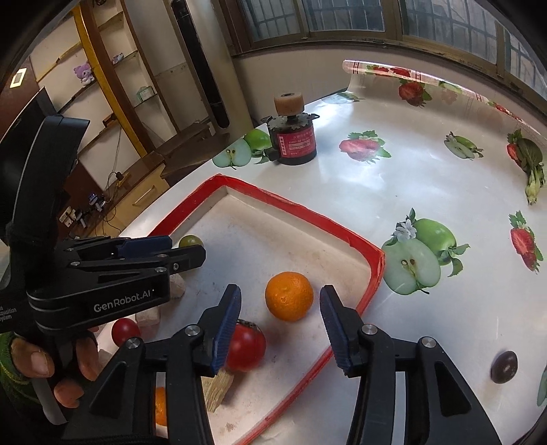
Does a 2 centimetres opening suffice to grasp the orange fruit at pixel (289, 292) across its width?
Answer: no
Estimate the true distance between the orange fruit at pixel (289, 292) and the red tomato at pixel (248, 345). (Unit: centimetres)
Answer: 4.5 centimetres
